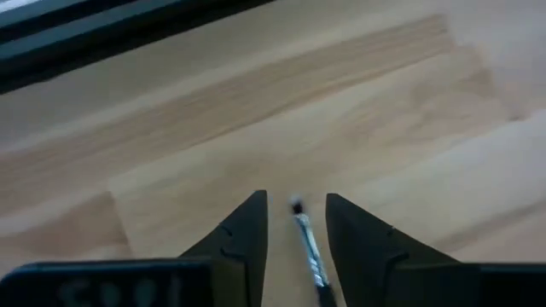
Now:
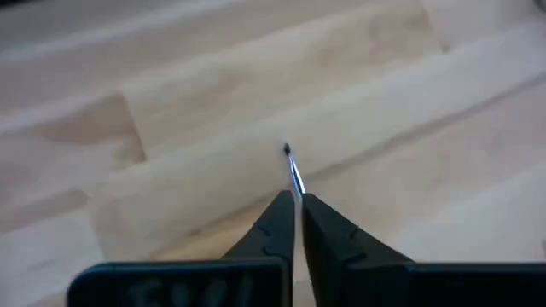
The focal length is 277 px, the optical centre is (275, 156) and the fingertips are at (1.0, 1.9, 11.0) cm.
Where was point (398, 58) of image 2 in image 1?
[455, 132]
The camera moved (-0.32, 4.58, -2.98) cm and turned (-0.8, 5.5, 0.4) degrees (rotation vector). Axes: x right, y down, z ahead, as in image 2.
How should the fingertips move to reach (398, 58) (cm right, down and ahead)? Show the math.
Same point in image 1: (455, 132)
Lens distortion: small
Corrected for the turn = (455, 132) rotated by (0.8, -5.5, -0.4) degrees = (419, 128)
Disparity in y = 128 - 58 = 70 px
Pixels from centre = 128 - 156 = -28 px
Depth = (focal length * move down - pixels from centre * move ahead) / disparity = (277 * 4.58 - (-28) * (-2.98)) / 70 = (1268.66 - 83.44) / 70 = 1185.22 / 70 = 16.9 cm
Right of the camera = (x - centre x) * depth / focal length = (398 - 275) * 16.9 / 277 = 7.5 cm
Down from the camera = (y - centre y) * depth / focal length = (58 - 156) * 16.9 / 277 = -6.0 cm
Offset = (right, down, depth) - fingertips = (7.5, -6.0, 16.9) - (1.0, 1.9, 11.0) = (6.5, -7.9, 5.9) cm
Is that point where the fingertips would close? no
